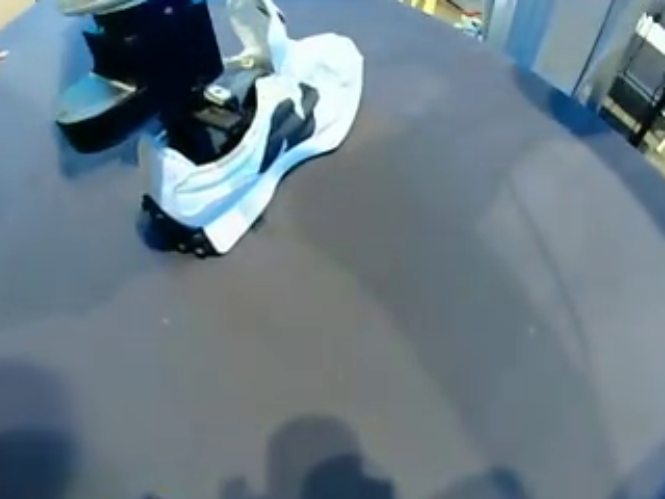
<question>How far back from the lens is the point at (x=154, y=46)? Reply in plain English.</question>
<answer>The depth is 0.234 m.</answer>
<question>Nearer to camera: the point at (x=264, y=485), or the point at (x=408, y=364)? Reply in plain English.</question>
<answer>That's the point at (x=264, y=485).</answer>
<question>Could you estimate how much farther the point at (x=427, y=129) is from the camera than the point at (x=481, y=460)? Reply in plain English.</question>
<answer>0.162 m more distance.</answer>
<question>closest to cam between the point at (x=528, y=48) and the point at (x=468, y=11)? Reply in plain English.</question>
<answer>The point at (x=528, y=48) is closest.</answer>
<question>What distance is there between the point at (x=154, y=46) and the point at (x=408, y=364)? Reply in plain English.</question>
<answer>Roughly 0.289 m.</answer>
<question>Now find how far the point at (x=481, y=460) is from the point at (x=427, y=129). Reply in plain English.</question>
<answer>I'd say 0.328 m.</answer>
